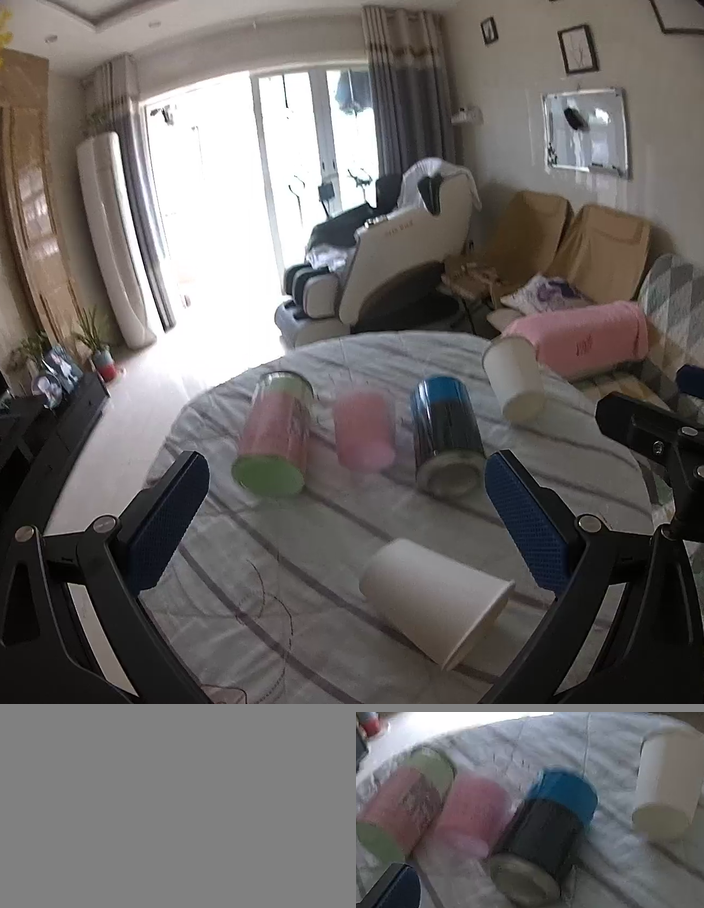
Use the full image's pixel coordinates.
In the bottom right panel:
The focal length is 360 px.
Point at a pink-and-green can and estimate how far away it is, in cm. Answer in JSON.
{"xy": [402, 805], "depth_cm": 32.0}
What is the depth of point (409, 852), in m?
0.34
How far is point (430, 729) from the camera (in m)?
2.11
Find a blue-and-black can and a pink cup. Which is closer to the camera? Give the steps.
Blue-and-black can: at (545, 833), depth ≈ 26.6 cm
Pink cup: at (473, 813), depth ≈ 30.7 cm
Depths: 26.6 < 30.7
Closer to the camera: blue-and-black can
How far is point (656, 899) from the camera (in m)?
0.26
